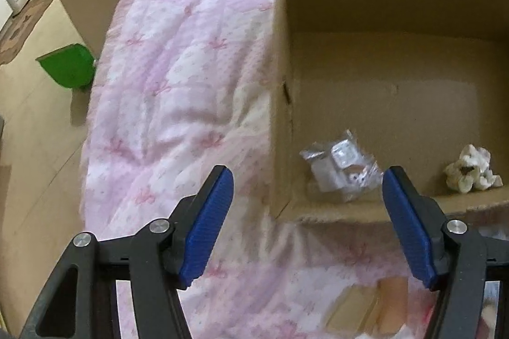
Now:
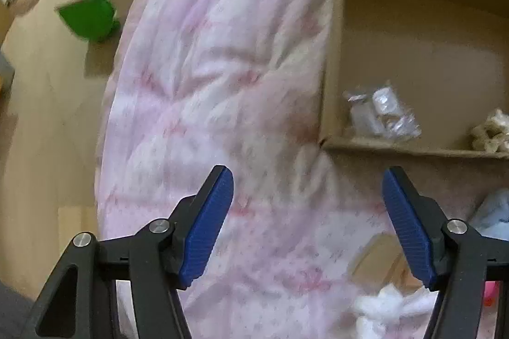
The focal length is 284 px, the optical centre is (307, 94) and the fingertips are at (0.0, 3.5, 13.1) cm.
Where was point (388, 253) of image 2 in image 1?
[360, 304]
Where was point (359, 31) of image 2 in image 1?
[315, 80]
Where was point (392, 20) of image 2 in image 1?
[349, 64]
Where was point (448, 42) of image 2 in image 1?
[413, 78]
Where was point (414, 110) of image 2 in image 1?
[377, 158]
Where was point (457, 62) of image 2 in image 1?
[423, 99]
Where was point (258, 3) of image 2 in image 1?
[215, 58]
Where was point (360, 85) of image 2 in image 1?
[317, 141]
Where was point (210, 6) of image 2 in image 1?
[169, 66]
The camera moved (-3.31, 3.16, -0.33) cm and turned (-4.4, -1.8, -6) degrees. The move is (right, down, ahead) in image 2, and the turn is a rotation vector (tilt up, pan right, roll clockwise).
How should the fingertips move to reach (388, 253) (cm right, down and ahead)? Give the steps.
Same point in image 1: (360, 304)
Lens distortion: too large to triangulate
Depth by eye ≈ 19.2 cm
Right of the camera ≈ 6.3 cm
Down from the camera ≈ 12.5 cm
Offset = (right, down, depth) - fingertips = (6.3, 12.5, 19.2) - (0.0, 3.5, 13.1) = (6.3, 9.0, 6.1) cm
Between the fingers? no
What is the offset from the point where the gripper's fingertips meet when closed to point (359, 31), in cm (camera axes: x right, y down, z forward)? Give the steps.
Same point in image 1: (315, 80)
Lens distortion: small
Corrected for the turn = (315, 80) rotated by (4.4, 1.8, 6) degrees = (327, 59)
Parallax in x = 327 - 359 = -32 px
Pixels from centre = 327 - 307 = 20 px
Depth = (focal length * move right - pixels from centre * move ahead) / parallax = (284 * (-3.31) - 20 * (-0.33)) / (-32) = (-940.04 - (-6.6)) / (-32) = -933.44 / (-32) = 29.2 cm
Right of the camera ≈ 5.5 cm
Down from the camera ≈ -6.8 cm
Offset = (right, down, depth) - fingertips = (5.5, -6.8, 29.2) - (0.0, 3.5, 13.1) = (5.5, -10.3, 16.1) cm
Between the fingers? no
